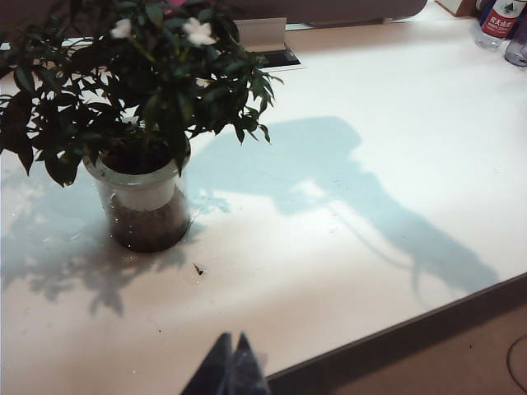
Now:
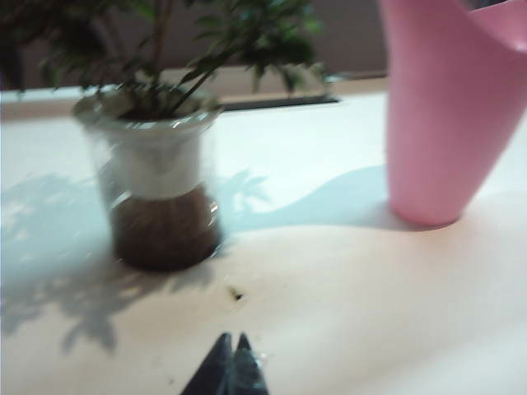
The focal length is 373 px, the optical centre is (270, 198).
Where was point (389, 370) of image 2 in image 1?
[290, 322]
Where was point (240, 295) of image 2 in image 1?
[202, 271]
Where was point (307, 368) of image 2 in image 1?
[242, 321]
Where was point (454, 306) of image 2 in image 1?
[340, 279]
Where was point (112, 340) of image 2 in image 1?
[121, 306]
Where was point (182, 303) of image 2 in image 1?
[164, 277]
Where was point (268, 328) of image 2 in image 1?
[220, 295]
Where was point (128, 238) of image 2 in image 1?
[124, 232]
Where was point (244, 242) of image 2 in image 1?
[206, 227]
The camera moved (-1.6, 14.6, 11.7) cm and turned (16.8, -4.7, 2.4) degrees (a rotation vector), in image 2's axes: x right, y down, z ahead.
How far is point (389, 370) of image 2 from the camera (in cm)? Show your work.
Match in image 1: (290, 322)
Lens distortion: small
With the camera's turn undone = (290, 322) rotated by (-16.8, 4.7, -2.4) degrees = (336, 461)
Parallax in y = 461 - 370 = 91 px
Pixels from centre = 461 - 198 = 263 px
Depth = (focal length * move down - pixels from centre * move ahead) / parallax = (373 * 14.6 - 263 * 11.7) / 91 = (5445.8 - 3077.1) / 91 = 2368.7 / 91 = 26.0 cm
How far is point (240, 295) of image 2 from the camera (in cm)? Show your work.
Match in image 1: (202, 271)
Lens distortion: small
With the camera's turn undone = (202, 271) rotated by (-16.8, 4.7, -2.4) degrees = (234, 396)
Parallax in y = 396 - 295 = 101 px
Pixels from centre = 396 - 198 = 198 px
Depth = (focal length * move down - pixels from centre * move ahead) / parallax = (373 * 14.6 - 198 * 11.7) / 101 = (5445.8 - 2316.6) / 101 = 3129.2 / 101 = 31.0 cm
